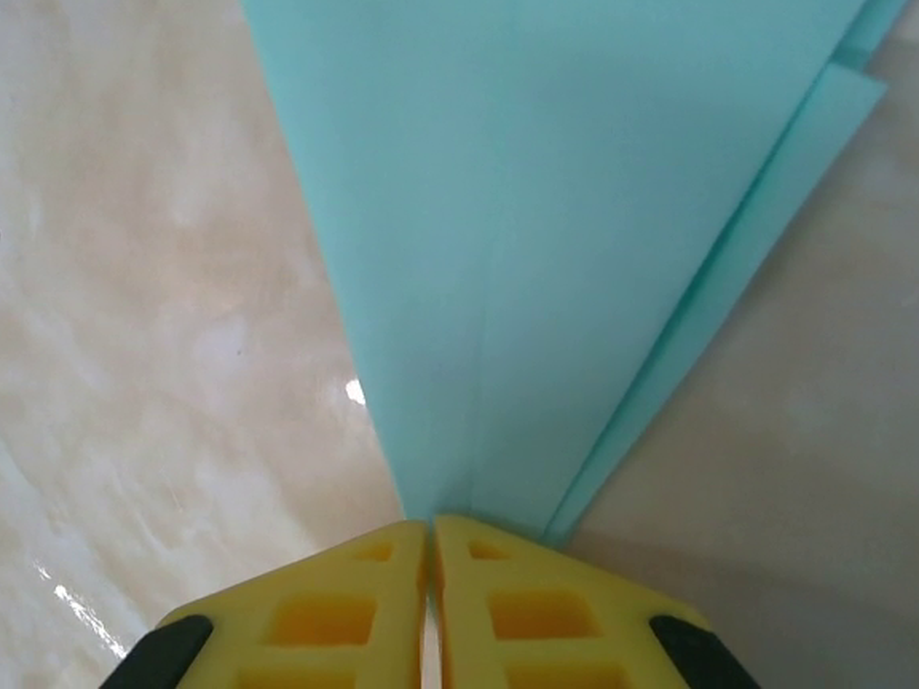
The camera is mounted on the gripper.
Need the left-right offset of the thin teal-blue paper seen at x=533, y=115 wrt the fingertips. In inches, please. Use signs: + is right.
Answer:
0.5
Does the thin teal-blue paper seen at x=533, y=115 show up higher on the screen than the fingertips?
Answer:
yes
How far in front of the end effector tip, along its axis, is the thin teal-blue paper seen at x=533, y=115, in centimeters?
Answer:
1.0
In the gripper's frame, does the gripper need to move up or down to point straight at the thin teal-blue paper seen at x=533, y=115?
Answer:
up
